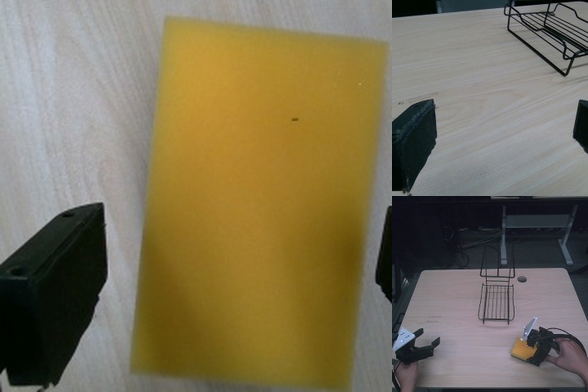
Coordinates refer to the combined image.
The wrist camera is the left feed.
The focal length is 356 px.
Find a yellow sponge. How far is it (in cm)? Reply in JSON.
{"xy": [262, 213], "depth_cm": 11.2}
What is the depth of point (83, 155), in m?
0.14
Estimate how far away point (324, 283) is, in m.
0.11
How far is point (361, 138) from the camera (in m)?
0.11
